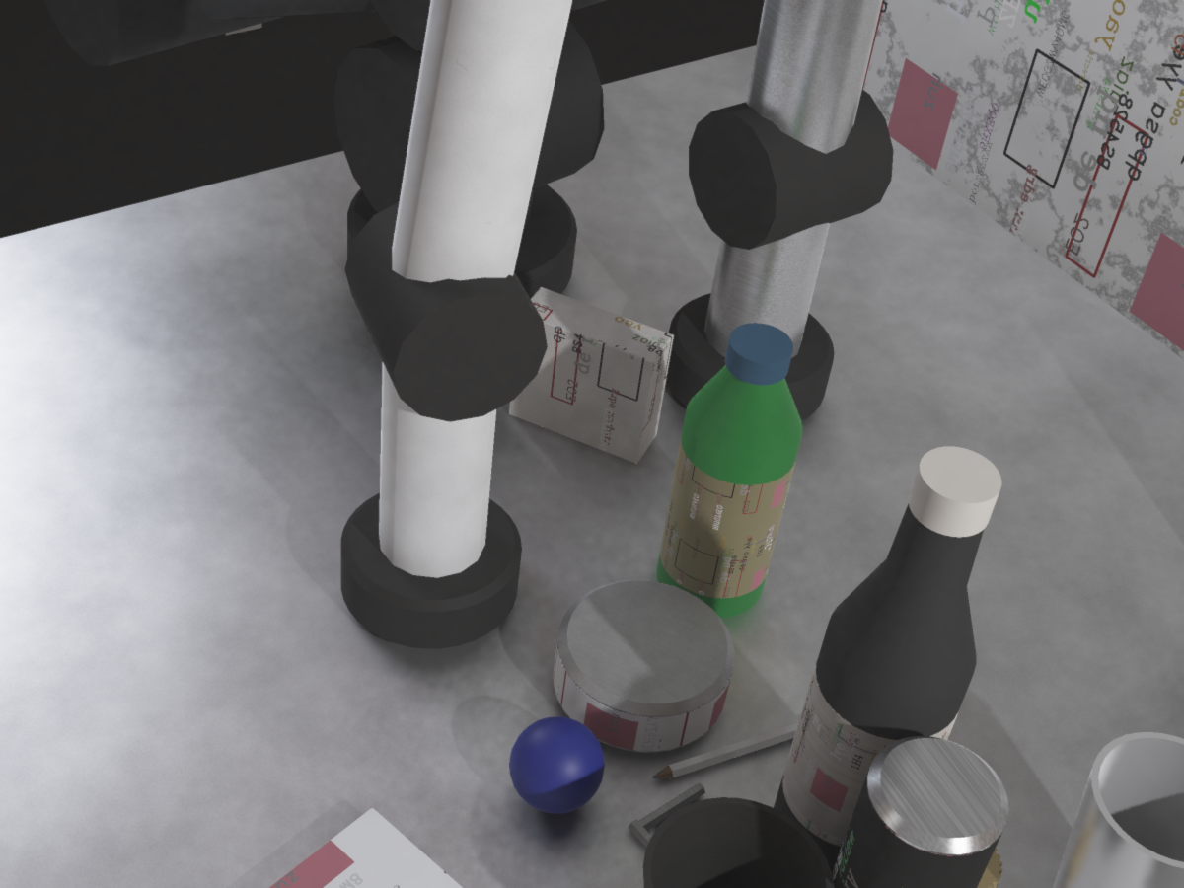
How far away from the viewer does point 475,13 sit?
0.600 m
Depth of the hex key at 663,812 from the viewer?
0.738 m
Find the distance between the ball at 556,765 and the hex key at 663,812.
0.061 m
Could you estimate how far the box at 597,377 is from the camera?
0.891 m
